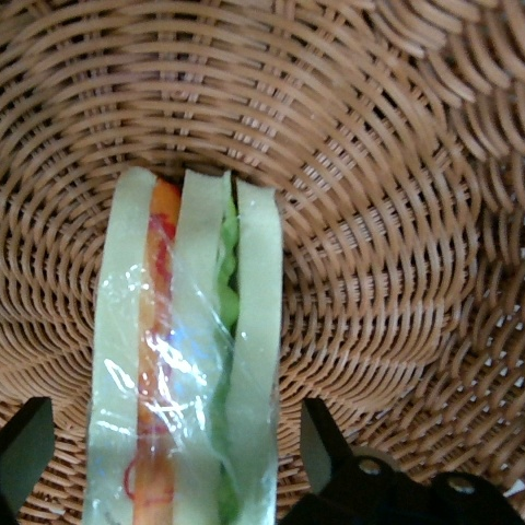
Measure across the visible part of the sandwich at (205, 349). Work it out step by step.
Actual span ≈ 4.8 cm
Opposite edges: (94, 345), (279, 353)
Span in pixels = sqrt((279 - 94)^2 + (353 - 345)^2) = 185 px
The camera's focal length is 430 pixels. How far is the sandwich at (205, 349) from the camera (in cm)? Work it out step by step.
Depth = focal length * actual span / span in pixels = 430 * 4.8 / 185 = 11.2 cm
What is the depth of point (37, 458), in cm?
13.6
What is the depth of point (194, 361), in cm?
10.8
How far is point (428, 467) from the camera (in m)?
0.173
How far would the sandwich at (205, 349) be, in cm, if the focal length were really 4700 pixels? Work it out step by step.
Depth = focal length * actual span / span in pixels = 4700 * 4.8 / 185 = 121.9 cm
